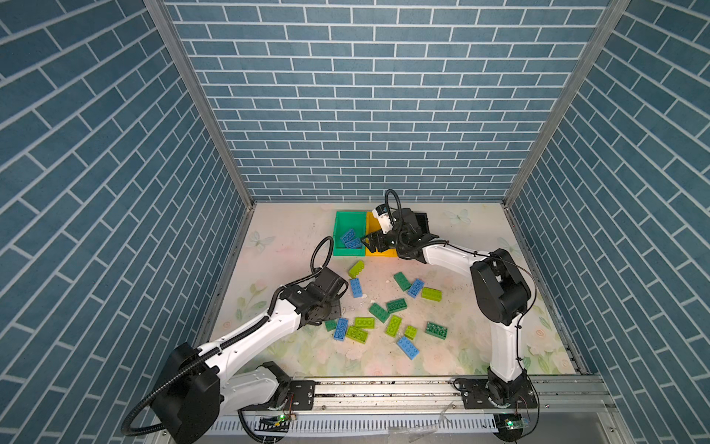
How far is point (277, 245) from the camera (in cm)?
109.2
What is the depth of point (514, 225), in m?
1.22
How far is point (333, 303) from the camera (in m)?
0.76
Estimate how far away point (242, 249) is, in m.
1.07
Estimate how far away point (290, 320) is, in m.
0.54
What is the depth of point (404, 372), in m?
0.80
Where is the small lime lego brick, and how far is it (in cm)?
(411, 332), 85.3 cm
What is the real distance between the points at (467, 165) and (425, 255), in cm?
58.5
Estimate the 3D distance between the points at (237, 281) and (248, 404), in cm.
50.8
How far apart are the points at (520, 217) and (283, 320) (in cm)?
109.0
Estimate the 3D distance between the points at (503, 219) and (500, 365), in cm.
70.5
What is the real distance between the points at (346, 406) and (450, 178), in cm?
92.2
